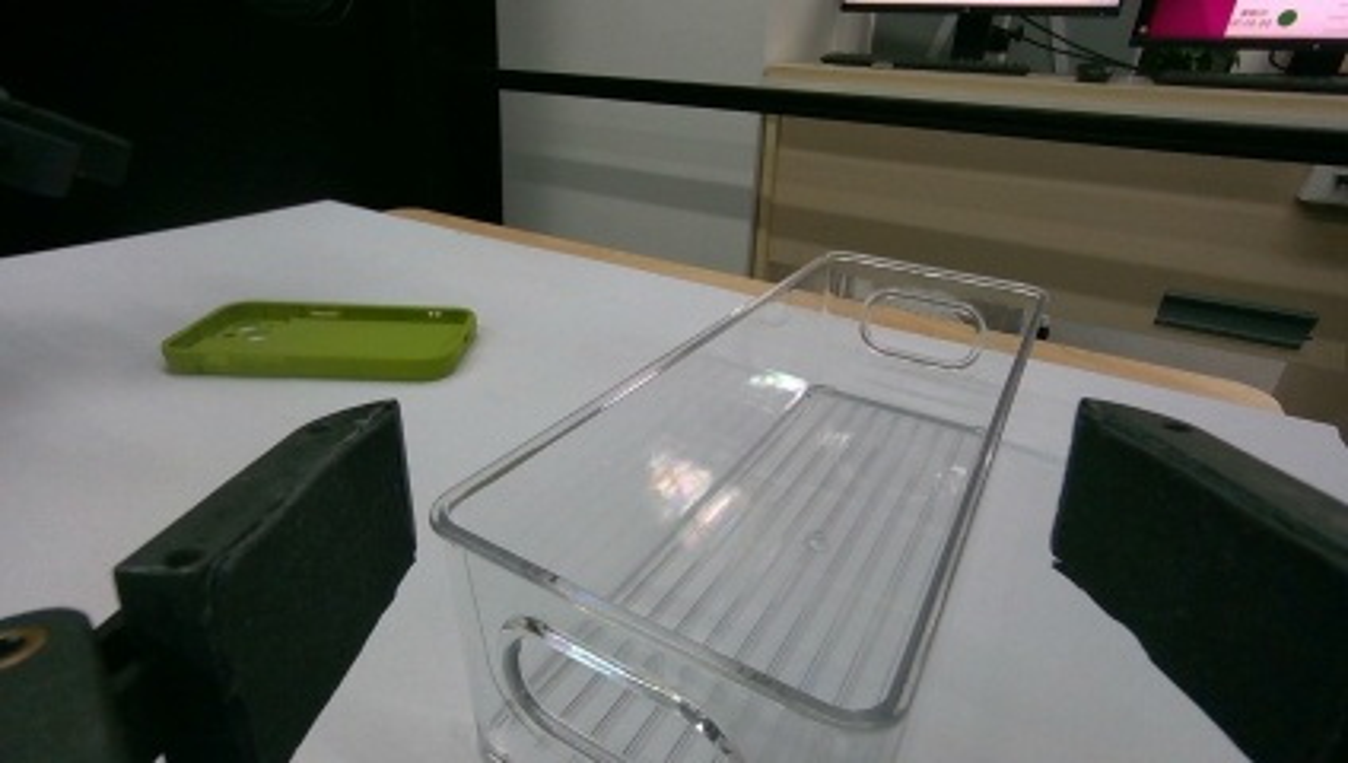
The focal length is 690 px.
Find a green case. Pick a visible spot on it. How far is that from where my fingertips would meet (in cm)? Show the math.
Where the fingertips would meet: pixel (726, 433), depth ≈ 11.2 cm
Green case: pixel (386, 341), depth ≈ 39.2 cm
Forward = object depth - fingertip depth = 39.2 - 11.2 = 28.0 cm
Right of the fingertips ≈ -17.1 cm
Down from the fingertips ≈ -3.1 cm
Straight-line distance = √(forward² + right² + down²) = √(28.0² + (-17.1)² + (-3.1)²) = 33.0 cm
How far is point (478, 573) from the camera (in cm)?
13.7
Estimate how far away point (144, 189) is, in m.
1.18
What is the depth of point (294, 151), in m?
1.40
